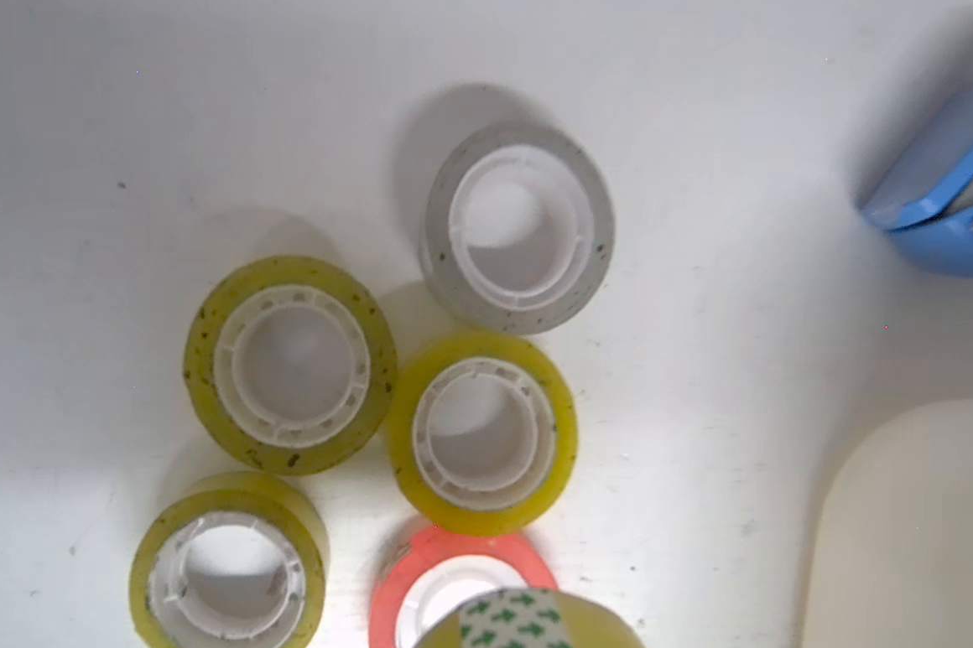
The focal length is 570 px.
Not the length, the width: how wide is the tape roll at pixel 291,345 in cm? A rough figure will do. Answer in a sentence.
The width across the tape roll at pixel 291,345 works out to 5 cm.

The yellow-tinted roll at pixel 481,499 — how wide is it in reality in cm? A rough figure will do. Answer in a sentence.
For the yellow-tinted roll at pixel 481,499, the width is 5 cm.

